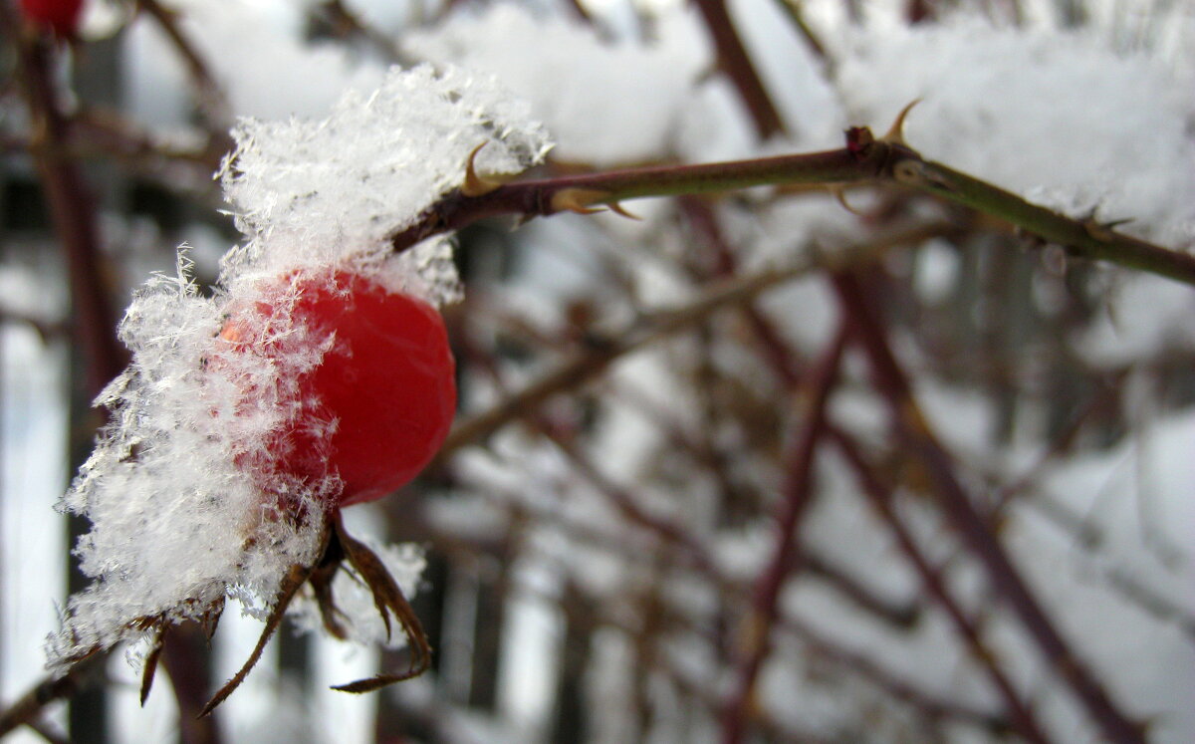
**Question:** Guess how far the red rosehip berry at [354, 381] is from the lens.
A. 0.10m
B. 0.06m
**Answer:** B

